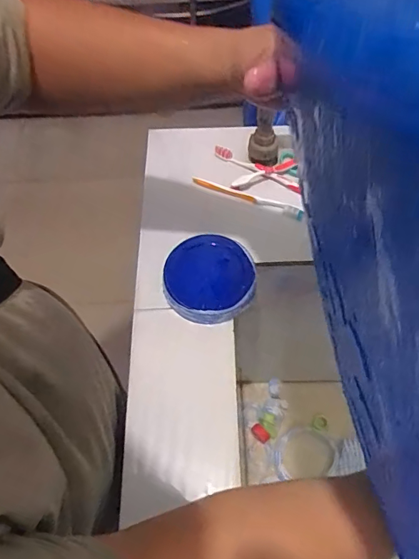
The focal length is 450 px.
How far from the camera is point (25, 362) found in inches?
13.51

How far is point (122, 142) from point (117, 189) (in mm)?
221

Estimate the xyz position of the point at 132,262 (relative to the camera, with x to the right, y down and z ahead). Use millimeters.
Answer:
(-284, -61, 1654)

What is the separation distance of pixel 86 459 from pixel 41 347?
4.26 inches

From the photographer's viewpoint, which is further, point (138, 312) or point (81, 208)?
point (81, 208)

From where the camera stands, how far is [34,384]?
13.38 inches

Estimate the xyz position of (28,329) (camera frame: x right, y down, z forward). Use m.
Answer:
(-0.148, 0.041, 0.366)

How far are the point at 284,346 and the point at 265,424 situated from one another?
0.166 m

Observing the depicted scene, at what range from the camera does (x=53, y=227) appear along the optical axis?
172.1 centimetres

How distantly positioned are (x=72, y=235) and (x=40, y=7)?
1383 mm

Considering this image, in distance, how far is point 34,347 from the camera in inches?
14.24

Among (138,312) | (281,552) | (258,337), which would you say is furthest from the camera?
(258,337)

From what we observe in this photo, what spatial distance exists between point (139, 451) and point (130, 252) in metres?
1.235

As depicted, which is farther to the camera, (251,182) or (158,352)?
(251,182)

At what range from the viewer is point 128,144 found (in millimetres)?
1809

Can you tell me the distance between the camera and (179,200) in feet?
2.186

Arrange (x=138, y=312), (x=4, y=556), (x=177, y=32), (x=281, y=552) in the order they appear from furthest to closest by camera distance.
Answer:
(x=138, y=312) > (x=177, y=32) > (x=281, y=552) > (x=4, y=556)

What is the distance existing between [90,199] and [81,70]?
1.417m

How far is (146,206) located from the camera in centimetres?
66.0

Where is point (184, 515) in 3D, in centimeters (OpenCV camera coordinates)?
(-1.8, 17.4, 32.9)

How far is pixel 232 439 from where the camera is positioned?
0.517 m

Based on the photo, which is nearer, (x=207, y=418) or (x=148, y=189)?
(x=207, y=418)

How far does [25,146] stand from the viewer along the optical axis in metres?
1.902
